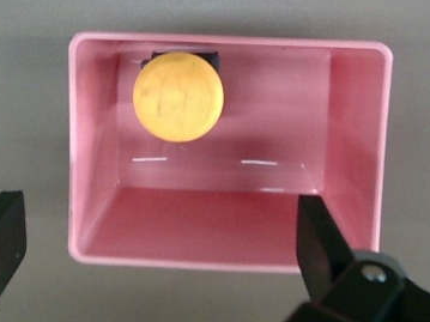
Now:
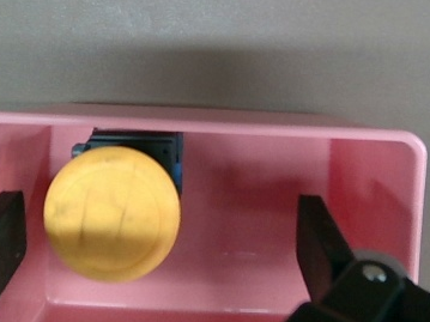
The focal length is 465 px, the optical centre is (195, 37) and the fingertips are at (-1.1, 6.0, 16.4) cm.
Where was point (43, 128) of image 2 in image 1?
[116, 52]
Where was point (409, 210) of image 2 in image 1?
[380, 98]
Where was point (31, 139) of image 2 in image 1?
[108, 59]
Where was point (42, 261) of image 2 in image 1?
[114, 153]
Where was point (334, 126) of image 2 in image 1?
[331, 39]
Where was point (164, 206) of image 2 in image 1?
[213, 90]
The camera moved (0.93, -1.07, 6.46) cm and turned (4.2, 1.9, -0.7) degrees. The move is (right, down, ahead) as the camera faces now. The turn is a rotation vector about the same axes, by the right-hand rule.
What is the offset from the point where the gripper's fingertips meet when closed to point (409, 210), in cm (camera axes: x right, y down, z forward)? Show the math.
Same point in image 1: (380, 98)
Lens distortion: small
Corrected for the turn = (380, 98) rotated by (-4.2, -1.9, 0.7) degrees = (364, 134)
Shift in y = 134 - 210 = -76 px
Pixels from centre = 134 - 37 = 97 px
Depth = (focal length * move down - pixels from centre * move ahead) / shift = (465 * (-1.07) - 97 * 6.46) / (-76) = (-497.55 - 626.62) / (-76) = -1124.17 / (-76) = 14.8 cm
Right of the camera = (x - centre x) * depth / focal length = (409 - 195) * 14.8 / 465 = 6.8 cm
Down from the camera = (y - centre y) * depth / focal length = (210 - 37) * 14.8 / 465 = 5.5 cm
Offset = (right, down, depth) - fingertips = (6.8, 5.5, 14.8) - (-1.1, 6.0, 16.4) = (7.9, -0.5, -1.6) cm
Is that point where the fingertips would close? no
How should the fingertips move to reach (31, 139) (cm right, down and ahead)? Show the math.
Same point in image 1: (108, 59)
Lens distortion: small
Corrected for the turn = (108, 59) rotated by (-4.2, -1.9, 0.7) degrees = (91, 92)
Shift in x = 91 - 31 = 60 px
Pixels from centre = 91 - 195 = -104 px
Depth = (focal length * move right - pixels from centre * move ahead) / shift = (465 * 0.93 - (-104) * 6.46) / 60 = (432.45 - (-671.84)) / 60 = 1104.29 / 60 = 18.4 cm
Right of the camera = (x - centre x) * depth / focal length = (31 - 195) * 18.4 / 465 = -6.5 cm
Down from the camera = (y - centre y) * depth / focal length = (139 - 37) * 18.4 / 465 = 4.0 cm
Offset = (right, down, depth) - fingertips = (-6.5, 4.0, 18.4) - (-1.1, 6.0, 16.4) = (-5.4, -2.0, 2.0) cm
Is that point where the fingertips would close? no
